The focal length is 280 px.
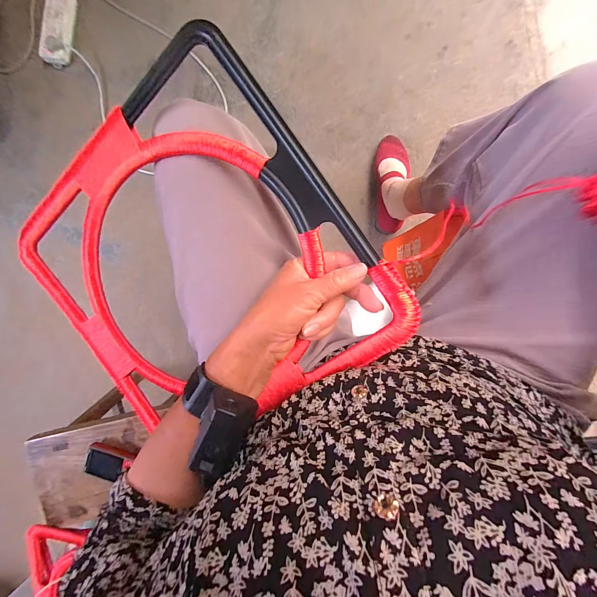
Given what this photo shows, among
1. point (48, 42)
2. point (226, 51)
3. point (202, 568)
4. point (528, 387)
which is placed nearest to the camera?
point (202, 568)

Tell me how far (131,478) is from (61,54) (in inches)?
46.32

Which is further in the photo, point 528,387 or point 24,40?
point 24,40

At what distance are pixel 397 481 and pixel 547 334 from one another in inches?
9.12

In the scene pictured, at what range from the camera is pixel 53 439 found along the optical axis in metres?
0.56

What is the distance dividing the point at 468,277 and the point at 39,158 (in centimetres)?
122.5

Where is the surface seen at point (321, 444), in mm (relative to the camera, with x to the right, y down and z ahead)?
(16, 103, 195)

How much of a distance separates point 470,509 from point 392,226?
63.2 cm

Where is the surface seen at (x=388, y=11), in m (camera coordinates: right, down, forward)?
(0.239, -0.767, 0.739)

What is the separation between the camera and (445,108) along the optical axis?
0.74m

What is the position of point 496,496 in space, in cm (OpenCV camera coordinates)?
(9.9, 9.9, 13.9)

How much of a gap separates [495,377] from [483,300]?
0.10 metres

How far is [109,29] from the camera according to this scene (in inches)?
31.48

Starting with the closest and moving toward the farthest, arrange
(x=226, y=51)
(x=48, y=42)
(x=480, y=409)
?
(x=480, y=409), (x=226, y=51), (x=48, y=42)

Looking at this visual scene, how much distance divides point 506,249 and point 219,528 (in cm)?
34.9

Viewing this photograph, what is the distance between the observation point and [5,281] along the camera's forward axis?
3.306ft

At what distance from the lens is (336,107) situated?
0.79 metres

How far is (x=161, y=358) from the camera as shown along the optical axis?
90.0 cm

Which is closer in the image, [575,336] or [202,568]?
[202,568]

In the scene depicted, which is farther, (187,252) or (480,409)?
(187,252)

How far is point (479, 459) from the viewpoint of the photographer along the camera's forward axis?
159 millimetres

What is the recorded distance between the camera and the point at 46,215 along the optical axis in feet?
1.02

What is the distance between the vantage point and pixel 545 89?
28.8cm
